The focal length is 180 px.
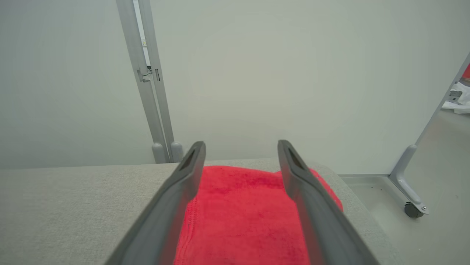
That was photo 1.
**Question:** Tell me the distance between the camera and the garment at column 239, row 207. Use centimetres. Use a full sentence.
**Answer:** Along the camera's viewing axis, the garment at column 239, row 207 is 23.1 centimeters out.

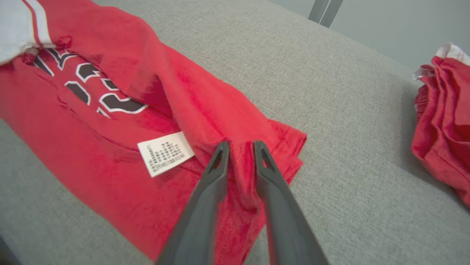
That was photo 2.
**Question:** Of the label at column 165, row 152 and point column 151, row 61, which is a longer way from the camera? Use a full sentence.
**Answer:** Between the label at column 165, row 152 and point column 151, row 61, the object deeper in the scene is point column 151, row 61.

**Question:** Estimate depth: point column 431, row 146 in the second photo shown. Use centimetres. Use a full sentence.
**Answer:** Relative to the camera, point column 431, row 146 in the second photo shown sits at a depth of 15.3 centimeters.

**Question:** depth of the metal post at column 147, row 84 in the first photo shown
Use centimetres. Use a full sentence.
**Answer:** The depth of the metal post at column 147, row 84 in the first photo shown is 55.8 centimeters.

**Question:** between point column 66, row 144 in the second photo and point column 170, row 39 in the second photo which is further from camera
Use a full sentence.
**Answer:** Comparing point column 170, row 39 in the second photo and point column 66, row 144 in the second photo, the more distant object is point column 170, row 39 in the second photo.

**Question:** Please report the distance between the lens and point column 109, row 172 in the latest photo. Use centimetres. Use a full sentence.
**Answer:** The z-distance from the camera to point column 109, row 172 in the latest photo is 12.6 centimeters.

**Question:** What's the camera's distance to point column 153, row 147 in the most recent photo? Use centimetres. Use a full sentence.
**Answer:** The depth of point column 153, row 147 in the most recent photo is 11.3 centimeters.

